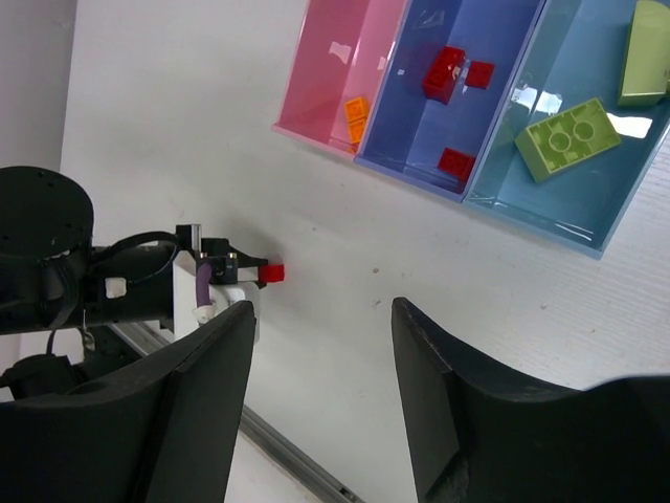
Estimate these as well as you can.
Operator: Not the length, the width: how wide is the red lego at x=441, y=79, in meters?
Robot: Around 0.02 meters, I'd say.
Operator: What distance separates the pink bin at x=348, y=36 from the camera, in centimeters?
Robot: Roughly 32 centimeters.
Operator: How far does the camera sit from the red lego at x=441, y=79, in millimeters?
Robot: Maybe 286 millimeters.
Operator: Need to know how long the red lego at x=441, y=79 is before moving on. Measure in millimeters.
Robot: Best guess, 35 millimeters.
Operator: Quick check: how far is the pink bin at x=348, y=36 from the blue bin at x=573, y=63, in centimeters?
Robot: They're about 16 centimeters apart.
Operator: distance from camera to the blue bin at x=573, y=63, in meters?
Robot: Looks like 0.26 meters.
